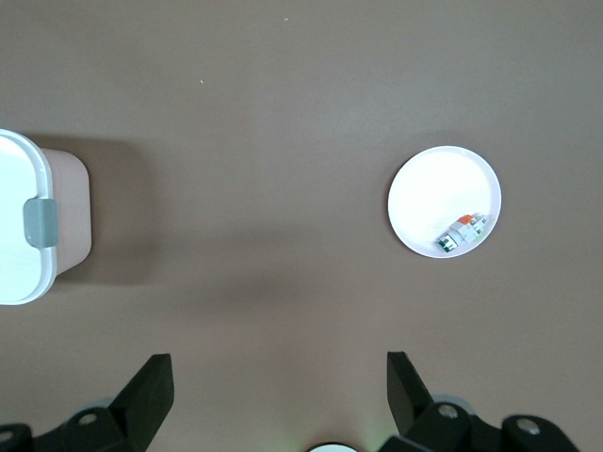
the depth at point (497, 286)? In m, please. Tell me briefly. Point (497, 286) is at a depth of 0.633 metres.
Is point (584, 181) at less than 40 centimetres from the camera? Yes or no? no
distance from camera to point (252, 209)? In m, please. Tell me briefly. Point (252, 209) sits 0.625 metres from the camera.
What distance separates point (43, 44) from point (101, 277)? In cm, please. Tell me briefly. A string stretched from point (43, 44) to point (101, 277) would measure 39.8 centimetres.
